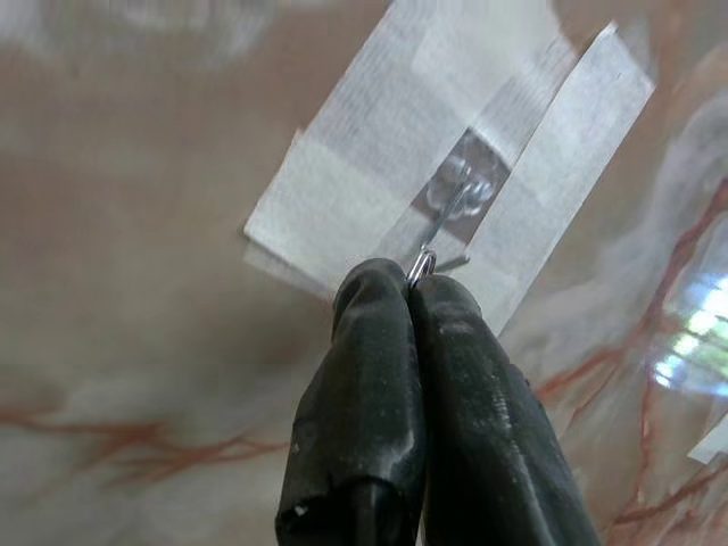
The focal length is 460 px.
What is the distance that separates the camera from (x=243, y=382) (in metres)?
0.133

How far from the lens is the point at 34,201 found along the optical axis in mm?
91

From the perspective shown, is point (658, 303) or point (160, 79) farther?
point (658, 303)

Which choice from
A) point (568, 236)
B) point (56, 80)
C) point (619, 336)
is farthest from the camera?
point (619, 336)

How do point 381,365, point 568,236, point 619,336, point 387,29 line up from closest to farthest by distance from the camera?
point 381,365 < point 387,29 < point 568,236 < point 619,336

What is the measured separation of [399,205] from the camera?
127 millimetres

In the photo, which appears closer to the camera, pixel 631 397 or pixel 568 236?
pixel 568 236

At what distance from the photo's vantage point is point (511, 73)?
4.82 inches

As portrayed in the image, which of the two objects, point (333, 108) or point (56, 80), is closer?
point (56, 80)

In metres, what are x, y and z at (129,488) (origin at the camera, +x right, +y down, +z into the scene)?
(-0.069, 0.067, 0.135)

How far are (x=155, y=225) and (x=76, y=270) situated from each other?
0.75 inches

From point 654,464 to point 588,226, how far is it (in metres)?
0.187

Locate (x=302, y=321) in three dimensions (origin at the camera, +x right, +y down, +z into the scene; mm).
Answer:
(-17, 17, 131)

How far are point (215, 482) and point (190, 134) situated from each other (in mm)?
112

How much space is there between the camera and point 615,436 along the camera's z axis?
23.5cm

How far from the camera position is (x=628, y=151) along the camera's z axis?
154mm

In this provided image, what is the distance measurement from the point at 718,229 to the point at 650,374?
0.076 m

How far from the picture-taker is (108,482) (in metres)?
0.131

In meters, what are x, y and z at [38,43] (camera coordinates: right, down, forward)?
(-0.057, -0.038, 0.081)

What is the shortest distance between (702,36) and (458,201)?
0.098 m

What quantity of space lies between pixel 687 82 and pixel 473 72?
0.088m

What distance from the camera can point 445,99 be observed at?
0.118 metres

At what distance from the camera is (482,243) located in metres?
0.146
